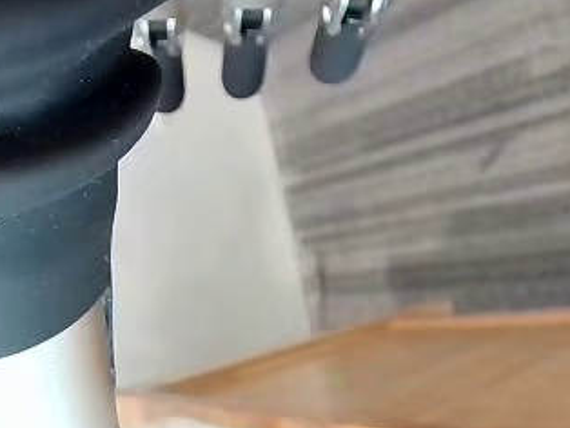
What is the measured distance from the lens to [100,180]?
2.66 inches

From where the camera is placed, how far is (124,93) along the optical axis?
0.213 feet

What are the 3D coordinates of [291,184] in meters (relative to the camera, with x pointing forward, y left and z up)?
(0.786, -0.008, 0.043)

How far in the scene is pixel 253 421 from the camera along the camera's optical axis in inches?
11.22

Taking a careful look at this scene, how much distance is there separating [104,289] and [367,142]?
634 mm

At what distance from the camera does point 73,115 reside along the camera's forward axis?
0.196 ft

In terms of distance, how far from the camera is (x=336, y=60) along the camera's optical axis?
0.601ft

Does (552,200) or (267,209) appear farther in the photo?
(267,209)

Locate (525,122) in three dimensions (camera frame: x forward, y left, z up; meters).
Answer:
(0.576, -0.227, 0.091)

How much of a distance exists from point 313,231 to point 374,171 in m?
0.128

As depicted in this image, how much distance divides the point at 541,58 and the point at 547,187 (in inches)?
4.76

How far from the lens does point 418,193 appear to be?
0.662 meters

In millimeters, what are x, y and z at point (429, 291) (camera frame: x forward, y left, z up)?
(671, -156, -83)

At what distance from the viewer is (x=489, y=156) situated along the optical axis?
0.602 metres

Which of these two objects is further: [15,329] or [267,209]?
[267,209]

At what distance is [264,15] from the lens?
157 millimetres

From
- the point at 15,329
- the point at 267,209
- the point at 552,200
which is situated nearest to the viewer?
the point at 15,329

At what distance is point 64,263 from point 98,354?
0.91 inches

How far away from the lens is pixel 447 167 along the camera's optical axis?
635mm

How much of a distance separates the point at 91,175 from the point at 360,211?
0.665 metres

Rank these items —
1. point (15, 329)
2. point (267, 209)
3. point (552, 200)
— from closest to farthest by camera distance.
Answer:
point (15, 329) → point (552, 200) → point (267, 209)

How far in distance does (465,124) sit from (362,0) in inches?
19.06
